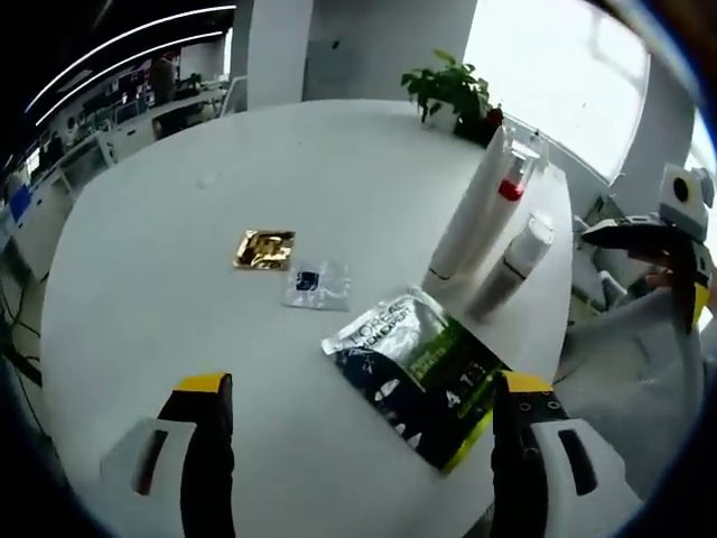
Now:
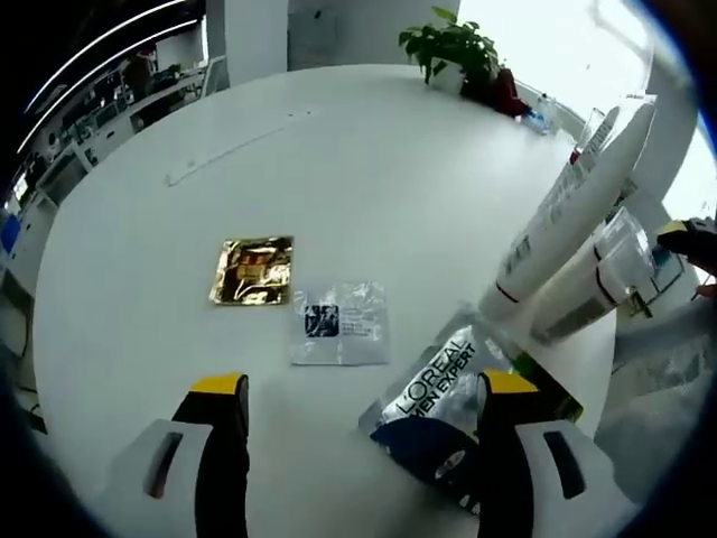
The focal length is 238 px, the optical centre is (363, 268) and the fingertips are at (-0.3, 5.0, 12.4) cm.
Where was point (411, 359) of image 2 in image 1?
[364, 310]
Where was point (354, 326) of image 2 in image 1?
[328, 287]
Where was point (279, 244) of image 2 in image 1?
[285, 235]
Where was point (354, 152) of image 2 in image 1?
[348, 178]
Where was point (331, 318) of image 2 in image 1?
[313, 280]
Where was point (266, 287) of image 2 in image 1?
[273, 260]
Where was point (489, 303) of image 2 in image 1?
[427, 282]
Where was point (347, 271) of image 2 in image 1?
[333, 255]
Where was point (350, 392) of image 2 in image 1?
[319, 326]
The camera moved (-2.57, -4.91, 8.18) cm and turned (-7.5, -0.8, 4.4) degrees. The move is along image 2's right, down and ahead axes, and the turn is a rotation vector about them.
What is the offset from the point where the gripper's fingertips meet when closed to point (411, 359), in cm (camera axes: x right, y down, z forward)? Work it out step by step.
Same point in image 1: (364, 310)
Lens distortion: small
With the camera's turn undone = (364, 310) rotated by (7.5, 0.8, -4.4) degrees = (369, 278)
Disparity in y = 278 - 359 = -81 px
Pixels from centre = 278 - 268 = 10 px
Depth = (focal length * move down - pixels from centre * move ahead) / disparity = (238 * (-4.91) - 10 * 8.18) / (-81) = (-1168.58 - 81.8) / (-81) = -1250.38 / (-81) = 15.4 cm
Right of the camera ≈ 3.3 cm
Down from the camera ≈ 6.3 cm
Offset = (right, down, depth) - fingertips = (3.3, 6.3, 15.4) - (-0.3, 5.0, 12.4) = (3.6, 1.3, 3.0) cm
Between the fingers? no
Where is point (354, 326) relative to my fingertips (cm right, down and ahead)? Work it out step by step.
Same point in image 1: (328, 287)
Lens distortion: small
With the camera's turn undone = (328, 287) rotated by (7.5, 0.8, -4.4) degrees = (332, 258)
Disparity in y = 258 - 326 = -68 px
Pixels from centre = 258 - 268 = -10 px
Depth = (focal length * move down - pixels from centre * move ahead) / disparity = (238 * (-4.91) - (-10) * 8.18) / (-68) = (-1168.58 - (-81.8)) / (-68) = -1086.78 / (-68) = 16.0 cm
Right of the camera = (x - centre x) * depth / focal length = (354 - 363) * 16.0 / 238 = -0.6 cm
Down from the camera = (y - centre y) * depth / focal length = (326 - 268) * 16.0 / 238 = 3.9 cm
Offset = (right, down, depth) - fingertips = (-0.6, 3.9, 16.0) - (-0.3, 5.0, 12.4) = (-0.3, -1.1, 3.6) cm
Between the fingers? no
